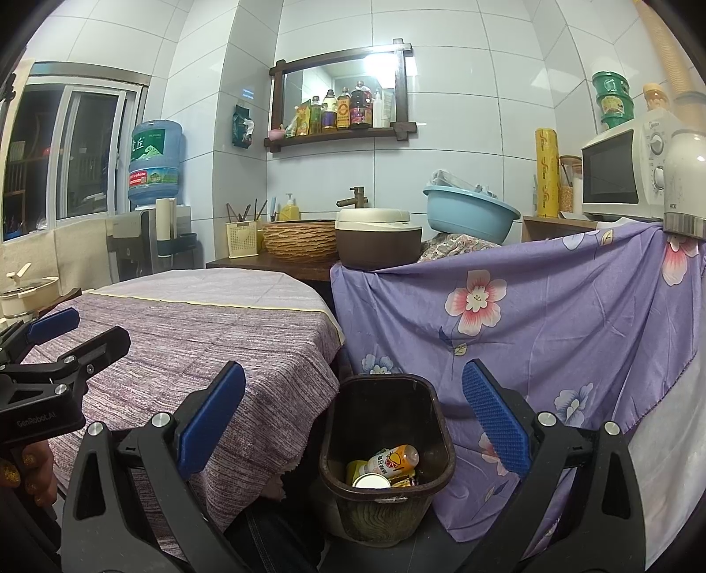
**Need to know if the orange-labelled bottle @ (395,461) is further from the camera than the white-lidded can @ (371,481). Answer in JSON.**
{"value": true}

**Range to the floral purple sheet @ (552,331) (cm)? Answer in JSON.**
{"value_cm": 41.8}

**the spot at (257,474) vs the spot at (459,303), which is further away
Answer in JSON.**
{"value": "spot at (459,303)"}

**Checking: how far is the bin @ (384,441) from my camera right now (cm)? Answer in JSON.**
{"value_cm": 60.7}

